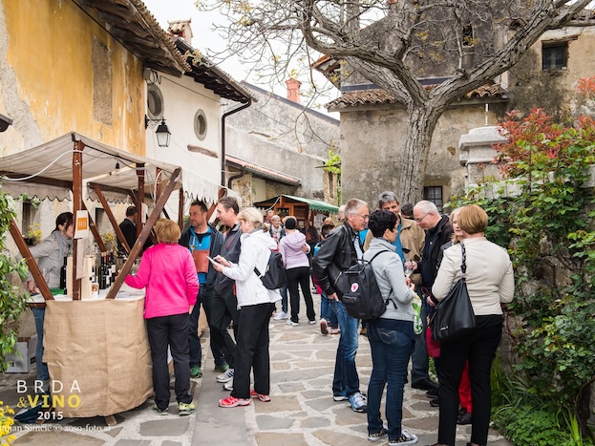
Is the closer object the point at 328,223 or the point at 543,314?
the point at 543,314

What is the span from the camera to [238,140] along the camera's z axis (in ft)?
91.6

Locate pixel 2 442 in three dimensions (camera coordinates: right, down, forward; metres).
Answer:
(-1.84, 1.37, 3.50)

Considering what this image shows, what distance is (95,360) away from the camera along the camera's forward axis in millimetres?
4800

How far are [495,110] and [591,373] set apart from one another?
1289 centimetres

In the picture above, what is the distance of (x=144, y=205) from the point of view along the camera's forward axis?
34.0 feet

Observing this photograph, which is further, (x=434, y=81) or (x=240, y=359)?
(x=434, y=81)

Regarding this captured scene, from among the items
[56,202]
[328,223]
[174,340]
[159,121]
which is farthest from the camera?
[159,121]

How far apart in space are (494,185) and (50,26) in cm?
640

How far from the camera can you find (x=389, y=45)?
16.9m

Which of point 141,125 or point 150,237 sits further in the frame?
point 141,125

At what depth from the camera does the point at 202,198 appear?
21.6ft

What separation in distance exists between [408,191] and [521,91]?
7.95 metres

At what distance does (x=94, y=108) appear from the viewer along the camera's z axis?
381 inches

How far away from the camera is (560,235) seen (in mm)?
4141

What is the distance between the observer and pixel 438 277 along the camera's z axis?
4.05 metres

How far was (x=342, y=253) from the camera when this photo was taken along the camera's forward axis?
4.92 meters

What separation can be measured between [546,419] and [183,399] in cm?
308

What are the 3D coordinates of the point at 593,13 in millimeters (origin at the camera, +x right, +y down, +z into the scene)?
(5065, -3579, 9754)

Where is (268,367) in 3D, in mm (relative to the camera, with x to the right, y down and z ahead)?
(-280, 1408, 5520)

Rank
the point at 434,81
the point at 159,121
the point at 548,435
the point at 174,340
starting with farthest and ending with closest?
the point at 434,81, the point at 159,121, the point at 174,340, the point at 548,435

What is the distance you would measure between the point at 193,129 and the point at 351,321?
12.3 metres

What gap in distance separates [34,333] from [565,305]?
18.9ft
